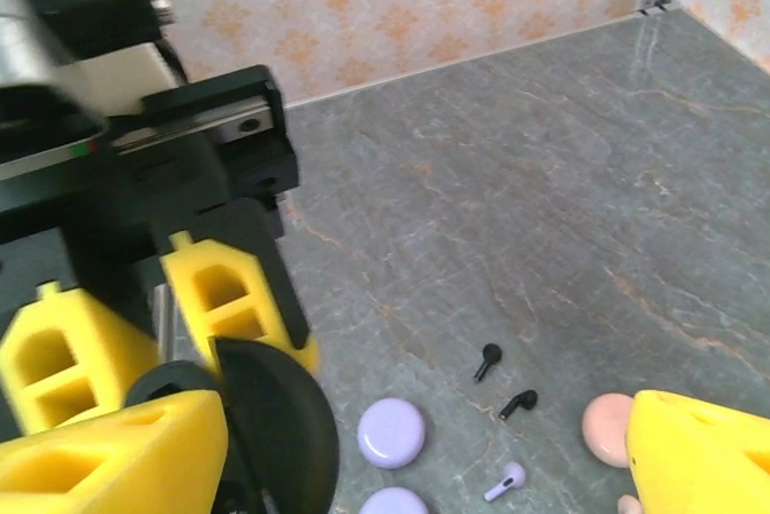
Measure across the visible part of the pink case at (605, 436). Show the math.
Actual size ≈ 4.5 cm
Edge pixels: (603, 462), (609, 394)
Apparent size = √((609 − 603)² + (462 − 394)²) = 68 px
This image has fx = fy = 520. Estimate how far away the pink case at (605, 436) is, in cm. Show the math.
Distance = focal length × actual size / apparent size = 520 × 4.5 / 68 = 34.4 cm
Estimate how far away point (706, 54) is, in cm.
65.9
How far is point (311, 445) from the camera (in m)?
0.102
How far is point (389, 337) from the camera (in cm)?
44.5
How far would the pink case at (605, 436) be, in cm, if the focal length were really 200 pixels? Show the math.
Distance = focal length × actual size / apparent size = 200 × 4.5 / 68 = 13.2 cm
